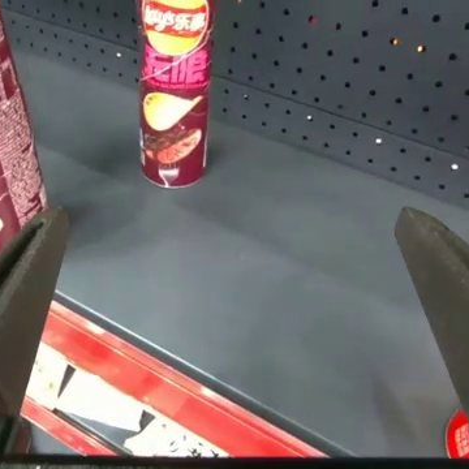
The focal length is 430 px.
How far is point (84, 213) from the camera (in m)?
0.393
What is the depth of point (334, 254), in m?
0.379
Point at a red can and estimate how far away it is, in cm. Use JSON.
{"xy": [177, 20], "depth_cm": 30.2}
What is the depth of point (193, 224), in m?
0.390
